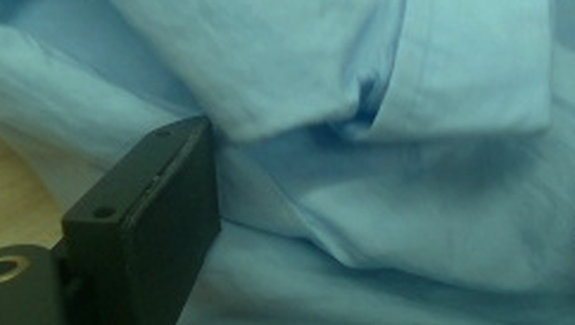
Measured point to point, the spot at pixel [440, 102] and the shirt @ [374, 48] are 17 mm apart.
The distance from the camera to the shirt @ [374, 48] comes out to 98 mm.
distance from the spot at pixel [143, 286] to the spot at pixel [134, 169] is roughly 17 mm
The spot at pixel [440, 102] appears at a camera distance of 94 mm.
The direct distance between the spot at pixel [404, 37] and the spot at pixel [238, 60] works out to 32 mm.
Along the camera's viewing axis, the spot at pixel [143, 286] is 71 mm out.
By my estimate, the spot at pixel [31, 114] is 94 mm from the camera.
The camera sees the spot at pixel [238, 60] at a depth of 93 mm.
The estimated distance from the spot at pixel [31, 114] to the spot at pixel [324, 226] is 54 mm.
